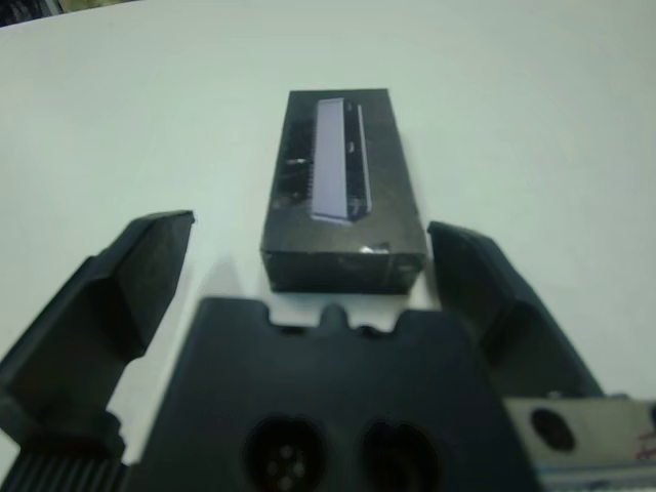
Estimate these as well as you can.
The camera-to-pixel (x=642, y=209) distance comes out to 14.3 cm.
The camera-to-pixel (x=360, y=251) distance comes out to 10.4 cm.
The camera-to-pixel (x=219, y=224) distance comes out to 15.1 cm.
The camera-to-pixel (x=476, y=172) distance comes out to 16.5 cm.
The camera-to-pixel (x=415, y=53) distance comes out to 26.3 cm.
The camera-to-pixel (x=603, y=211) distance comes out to 14.4 cm.
